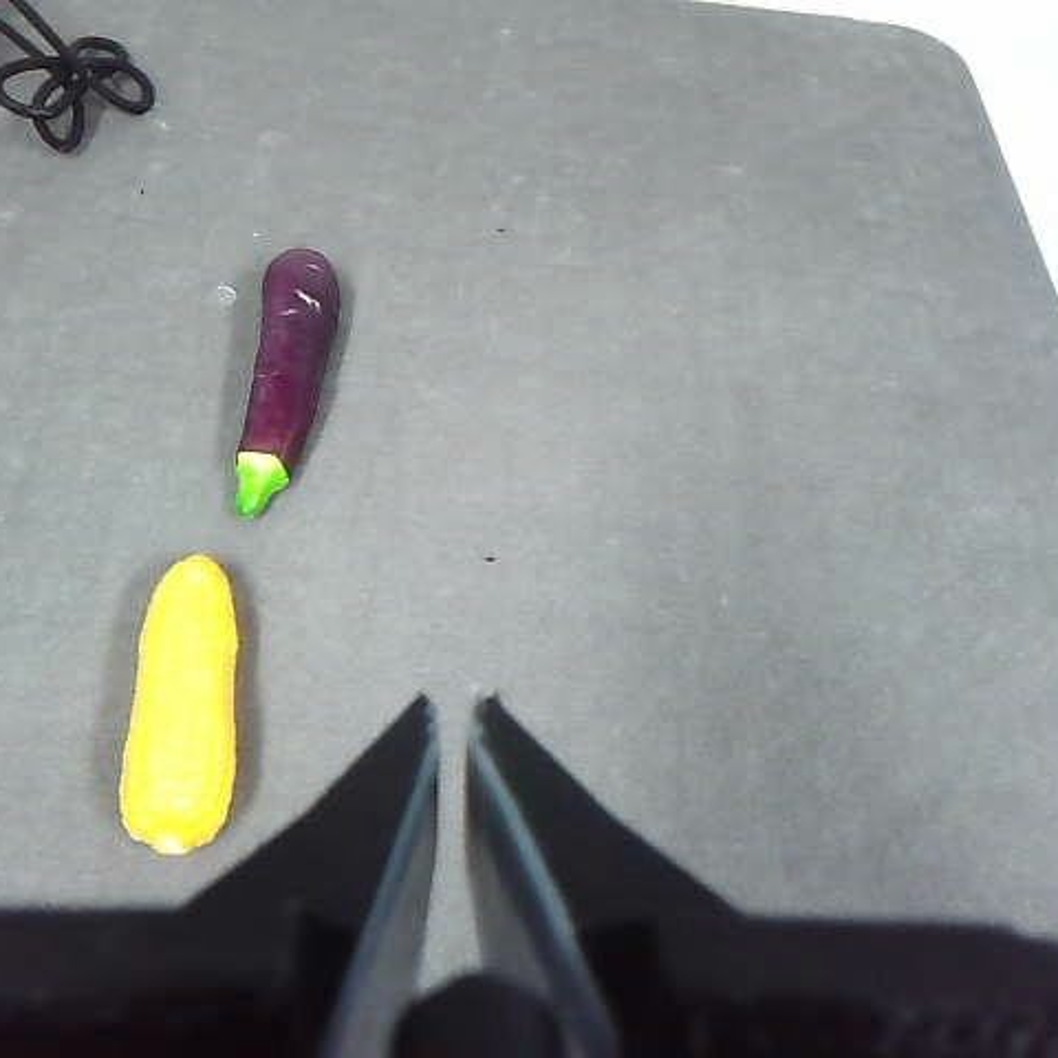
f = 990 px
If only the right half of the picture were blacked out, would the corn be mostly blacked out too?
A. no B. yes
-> A
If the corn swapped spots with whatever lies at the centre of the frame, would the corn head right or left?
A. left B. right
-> B
